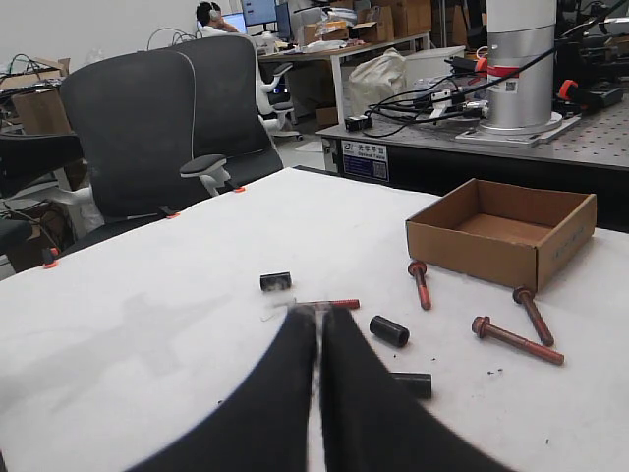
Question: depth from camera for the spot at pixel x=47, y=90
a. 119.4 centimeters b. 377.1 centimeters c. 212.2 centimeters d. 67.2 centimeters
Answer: c. 212.2 centimeters

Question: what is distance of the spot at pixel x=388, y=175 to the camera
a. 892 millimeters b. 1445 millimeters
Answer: a. 892 millimeters

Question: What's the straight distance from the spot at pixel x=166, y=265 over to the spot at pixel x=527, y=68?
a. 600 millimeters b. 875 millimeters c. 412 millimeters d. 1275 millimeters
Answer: a. 600 millimeters

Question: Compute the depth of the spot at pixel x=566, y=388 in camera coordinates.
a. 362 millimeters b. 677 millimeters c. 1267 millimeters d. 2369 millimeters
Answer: a. 362 millimeters

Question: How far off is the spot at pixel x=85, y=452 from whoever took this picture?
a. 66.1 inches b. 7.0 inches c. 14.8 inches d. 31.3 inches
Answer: c. 14.8 inches

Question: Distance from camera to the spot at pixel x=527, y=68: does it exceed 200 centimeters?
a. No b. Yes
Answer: a. No

